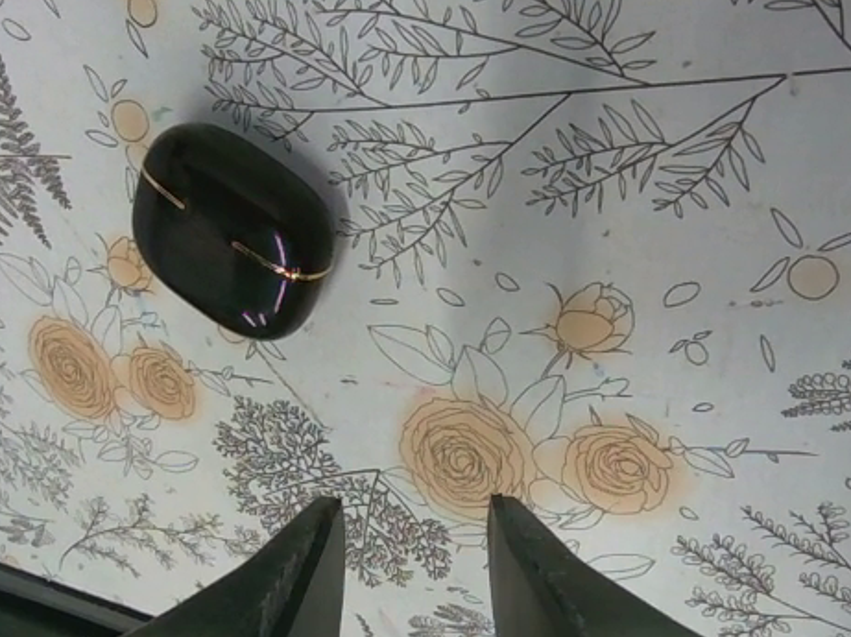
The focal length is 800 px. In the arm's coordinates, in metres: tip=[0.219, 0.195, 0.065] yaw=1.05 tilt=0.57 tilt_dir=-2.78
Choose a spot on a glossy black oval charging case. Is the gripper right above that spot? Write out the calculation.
Glossy black oval charging case: at (235, 239)
Where the gripper would land: (528, 372)
Offset right in the picture ≈ -0.065 m
Offset up in the picture ≈ 0.032 m
Picture right, in the arm's axes = (cos(yaw), sin(yaw)) = (cos(1.05), sin(1.05)) = (0.498, 0.867)
Picture up, in the arm's axes = (-sin(yaw), cos(yaw)) = (-0.867, 0.498)
Move = offset right × picture right + offset up × picture up = -0.065 × (0.498, 0.867) + 0.032 × (-0.867, 0.498) = (-0.060, -0.040) m
Goal = tip + move = (0.219, 0.195) + (-0.060, -0.040) = (0.159, 0.155) m
Distance to move = √((-0.060)² + (-0.040)²) = 0.072 m
Lined up (within 0.02 m)? 0.072 ≥ 0.02, so no
